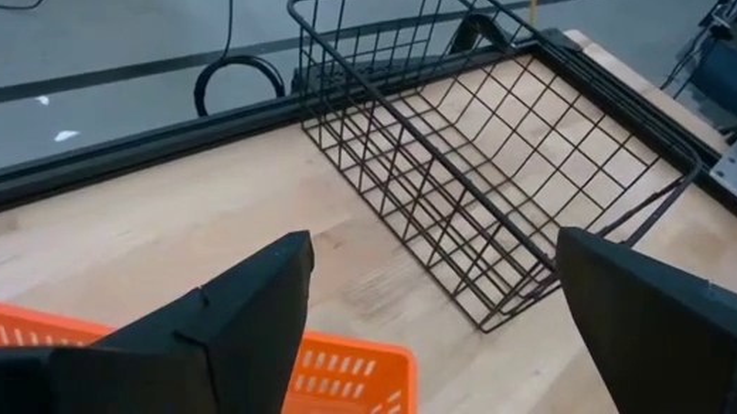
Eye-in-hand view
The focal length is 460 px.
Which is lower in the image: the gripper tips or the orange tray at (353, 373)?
the orange tray at (353, 373)

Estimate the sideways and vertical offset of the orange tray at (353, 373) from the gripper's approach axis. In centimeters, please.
left 3.3cm / down 14.2cm

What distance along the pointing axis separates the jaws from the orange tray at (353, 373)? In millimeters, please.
103mm

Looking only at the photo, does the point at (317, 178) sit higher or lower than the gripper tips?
higher

